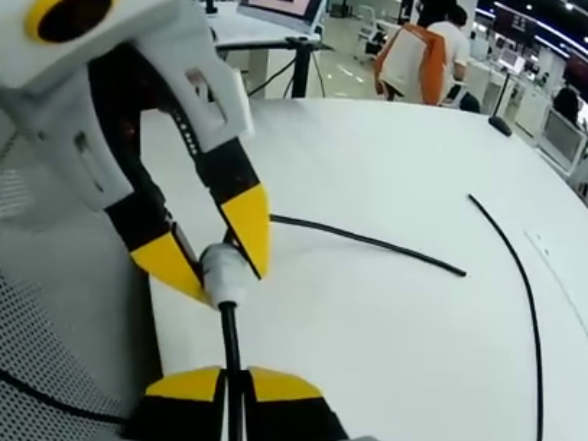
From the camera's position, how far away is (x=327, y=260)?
0.303m

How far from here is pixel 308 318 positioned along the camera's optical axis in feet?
0.827

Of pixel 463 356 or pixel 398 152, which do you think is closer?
pixel 463 356

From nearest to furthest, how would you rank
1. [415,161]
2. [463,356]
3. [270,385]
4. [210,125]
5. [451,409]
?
[270,385] → [210,125] → [451,409] → [463,356] → [415,161]

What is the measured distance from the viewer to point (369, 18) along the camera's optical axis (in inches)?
165.89

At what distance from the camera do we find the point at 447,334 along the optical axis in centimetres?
26.2

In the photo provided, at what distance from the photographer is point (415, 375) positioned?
0.748ft

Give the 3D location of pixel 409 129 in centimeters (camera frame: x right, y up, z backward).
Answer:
(25.4, 19.4, -60.5)

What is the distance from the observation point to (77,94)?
0.281 feet

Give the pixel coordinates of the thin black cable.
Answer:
(230, 333)

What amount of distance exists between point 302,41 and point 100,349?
504 millimetres

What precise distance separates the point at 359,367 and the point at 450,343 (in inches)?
4.15

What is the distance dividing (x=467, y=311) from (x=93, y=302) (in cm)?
36.8

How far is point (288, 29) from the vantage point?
48.5cm

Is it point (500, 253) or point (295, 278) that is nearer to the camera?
point (295, 278)

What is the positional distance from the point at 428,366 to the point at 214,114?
0.860ft

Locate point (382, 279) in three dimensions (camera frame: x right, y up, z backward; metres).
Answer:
(0.091, -0.059, -0.298)

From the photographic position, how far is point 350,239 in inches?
13.04
